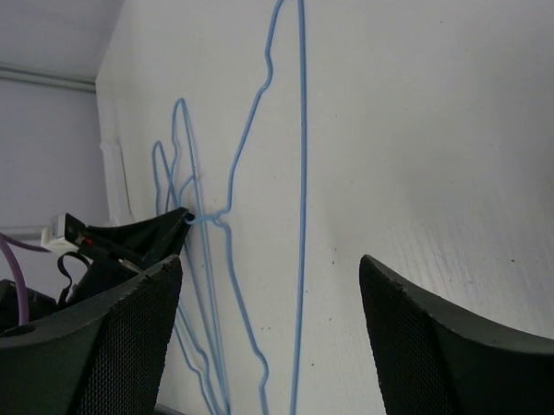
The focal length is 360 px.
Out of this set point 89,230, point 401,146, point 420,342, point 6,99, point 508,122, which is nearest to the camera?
point 420,342

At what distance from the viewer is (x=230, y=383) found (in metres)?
0.392

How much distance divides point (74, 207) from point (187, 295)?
50.3 centimetres

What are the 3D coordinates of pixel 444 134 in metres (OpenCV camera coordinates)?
(0.092, -0.040, 0.198)

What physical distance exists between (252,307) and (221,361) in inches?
3.97

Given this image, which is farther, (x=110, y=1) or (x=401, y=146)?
(x=110, y=1)

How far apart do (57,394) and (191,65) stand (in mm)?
443

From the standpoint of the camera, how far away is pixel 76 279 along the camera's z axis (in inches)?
30.09

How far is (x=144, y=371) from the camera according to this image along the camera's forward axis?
10.5 cm

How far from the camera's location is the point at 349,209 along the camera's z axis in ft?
0.830

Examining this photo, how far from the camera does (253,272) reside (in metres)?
0.350

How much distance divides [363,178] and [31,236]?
0.550m

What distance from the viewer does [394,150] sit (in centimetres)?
22.4

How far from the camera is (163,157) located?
1.727ft

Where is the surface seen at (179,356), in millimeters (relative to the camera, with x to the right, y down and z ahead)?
(-137, 209, 503)

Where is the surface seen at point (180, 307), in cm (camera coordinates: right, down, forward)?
(-13.3, 13.8, 49.5)

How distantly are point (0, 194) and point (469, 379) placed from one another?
91.9 centimetres

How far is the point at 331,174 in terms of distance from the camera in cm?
26.6

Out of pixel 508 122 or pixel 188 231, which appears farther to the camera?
pixel 188 231

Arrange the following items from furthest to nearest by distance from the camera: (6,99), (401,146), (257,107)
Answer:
(6,99)
(257,107)
(401,146)

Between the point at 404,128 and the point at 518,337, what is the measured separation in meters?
0.167

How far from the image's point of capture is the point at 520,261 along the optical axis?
17.0 cm
